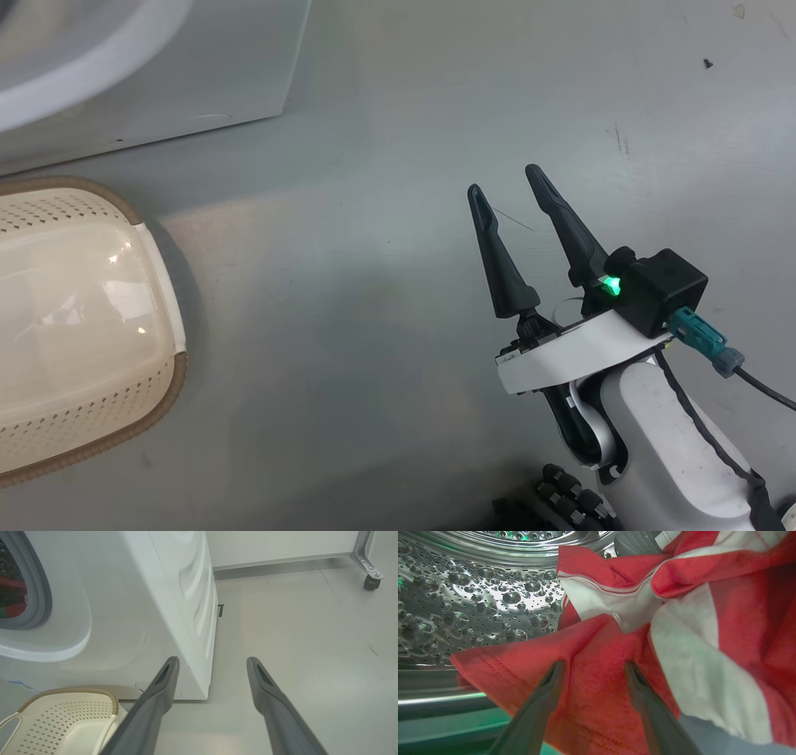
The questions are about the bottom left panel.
**Question:** Depth check: which is nearer the camera, the washing machine located at [131, 589] or the surface at [301, 573]? Reply in plain English.
**Answer:** Going with the washing machine located at [131, 589].

**Question:** Depth-wise, the surface at [35, 606] or the surface at [266, 597]: which comes first? Reply in plain English.
**Answer:** The surface at [35, 606] is in front.

**Question:** Depth to the surface at [160, 551], please. A rough figure will do. Reply in plain English.
**Answer:** Its depth is about 253 mm.

**Question:** Which has the larger distance to the camera, the surface at [376, 606] or the surface at [275, 728]? Reply in plain English.
**Answer:** Looks like the surface at [376, 606].

**Question:** how far away is the surface at [136, 568] from the camera in this shot
A rough figure will do. Reply in plain English.
**Answer:** 202 mm from the camera.

**Question:** how far apart the surface at [301, 573] and the washing machine located at [131, 589]
A rough figure will do. Reply in plain English.
**Answer:** Looks like 876 mm.

**Question:** Estimate the distance that separates the surface at [266, 597] and the surface at [275, 728]. A rough figure will do. Reply in plain English.
**Answer:** Best guess: 780 mm.

